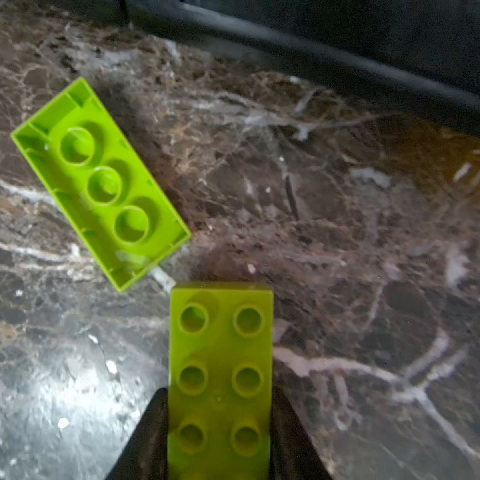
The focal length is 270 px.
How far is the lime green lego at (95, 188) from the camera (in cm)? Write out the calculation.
Physical span: about 3.2 cm
Edges: (63, 211), (139, 158)
Span in the image = sqrt((139 - 63)^2 + (211 - 158)^2) = 93 px
Distance = focal length * physical span / span in the image = 270 * 3.2 / 93 = 9.3 cm
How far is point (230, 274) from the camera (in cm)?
10.6
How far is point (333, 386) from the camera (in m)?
0.11
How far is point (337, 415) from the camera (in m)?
0.11
